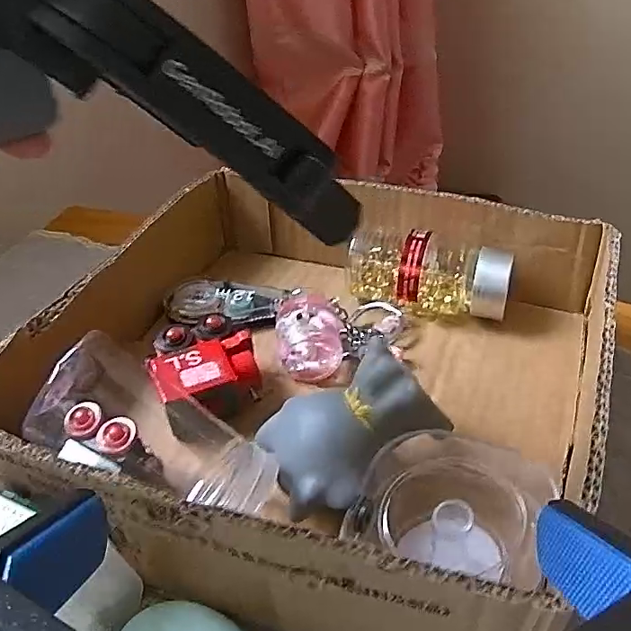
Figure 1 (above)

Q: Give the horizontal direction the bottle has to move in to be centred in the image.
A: left
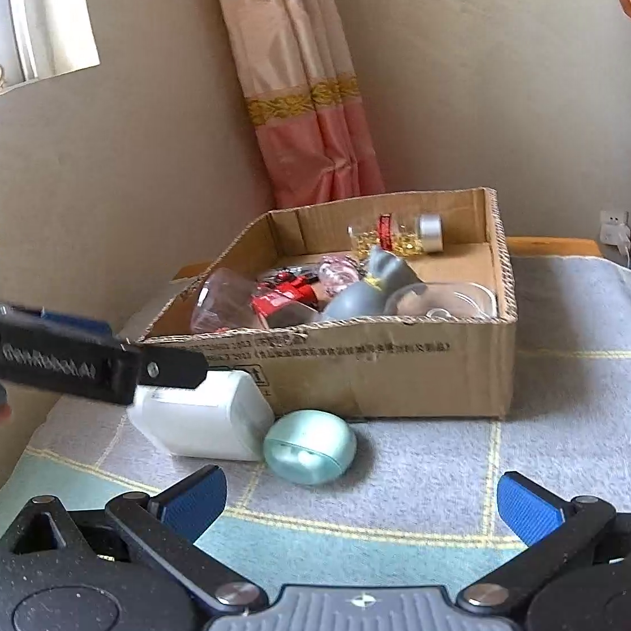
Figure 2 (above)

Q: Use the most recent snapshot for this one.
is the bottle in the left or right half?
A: left
